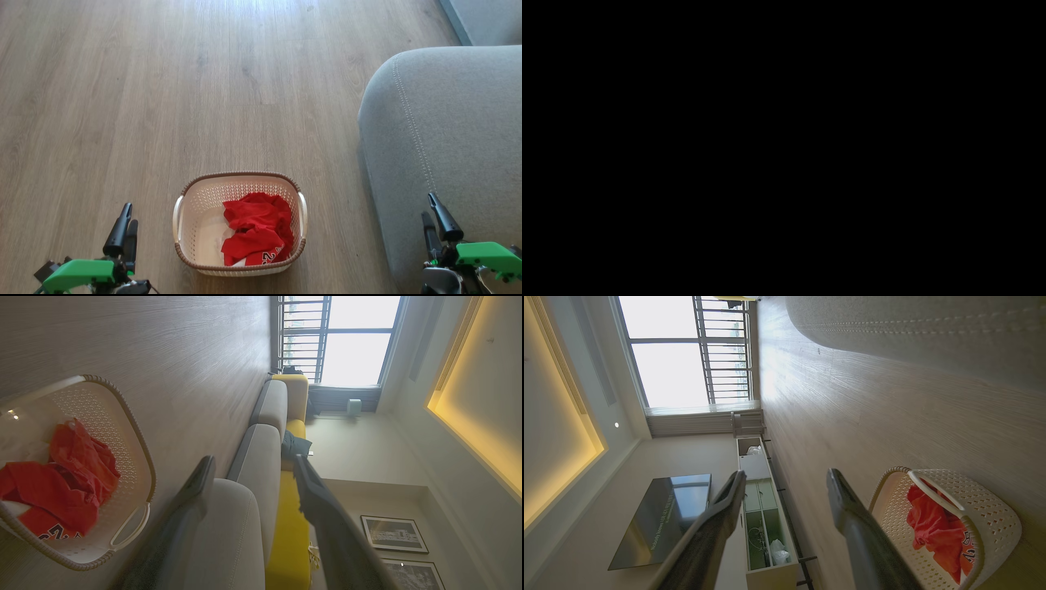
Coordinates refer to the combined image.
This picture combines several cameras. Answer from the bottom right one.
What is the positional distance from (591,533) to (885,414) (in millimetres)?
2689

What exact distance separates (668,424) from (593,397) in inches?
40.75

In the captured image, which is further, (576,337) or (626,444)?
(626,444)

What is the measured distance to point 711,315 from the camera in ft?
9.993

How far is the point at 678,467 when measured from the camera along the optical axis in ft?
9.153

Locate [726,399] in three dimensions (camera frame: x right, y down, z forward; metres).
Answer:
(-1.059, -0.790, 3.684)

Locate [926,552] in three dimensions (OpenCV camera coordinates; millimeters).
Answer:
(356, 273, 493)

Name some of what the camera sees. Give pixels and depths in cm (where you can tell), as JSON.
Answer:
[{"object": "TV", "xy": [663, 521], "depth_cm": 185.3}, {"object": "big window", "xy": [666, 369]}, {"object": "low cabinet", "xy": [756, 500], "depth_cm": 178.2}]

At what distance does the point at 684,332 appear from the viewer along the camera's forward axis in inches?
121.27

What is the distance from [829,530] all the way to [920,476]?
2.986 feet

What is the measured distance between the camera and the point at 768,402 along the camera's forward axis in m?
2.759

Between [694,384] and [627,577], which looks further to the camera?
[694,384]

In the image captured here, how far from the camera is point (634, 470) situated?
274.5cm

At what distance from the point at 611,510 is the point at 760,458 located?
1691 millimetres

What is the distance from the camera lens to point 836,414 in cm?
92.8

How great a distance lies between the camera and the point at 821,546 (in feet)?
4.322

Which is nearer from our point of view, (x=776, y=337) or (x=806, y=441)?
(x=806, y=441)

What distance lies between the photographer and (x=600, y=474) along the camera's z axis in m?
2.654
